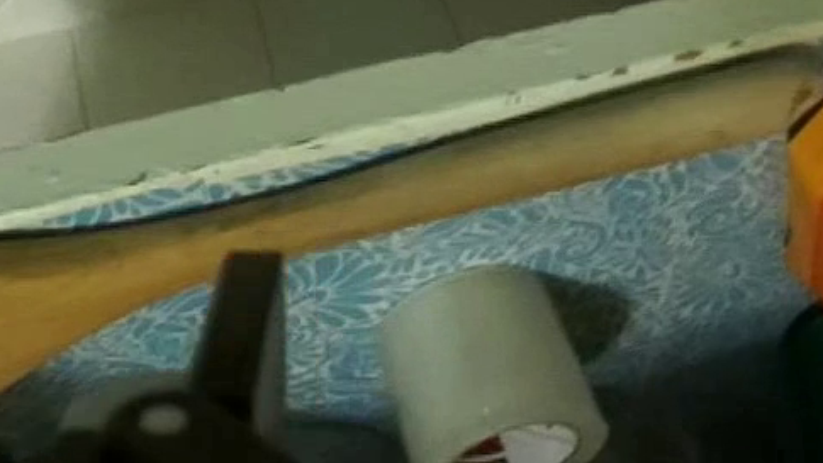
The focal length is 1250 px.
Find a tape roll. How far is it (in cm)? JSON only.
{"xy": [501, 421], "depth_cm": 33.7}
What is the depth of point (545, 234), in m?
0.36
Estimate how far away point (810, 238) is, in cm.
37.2
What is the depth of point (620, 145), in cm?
30.9
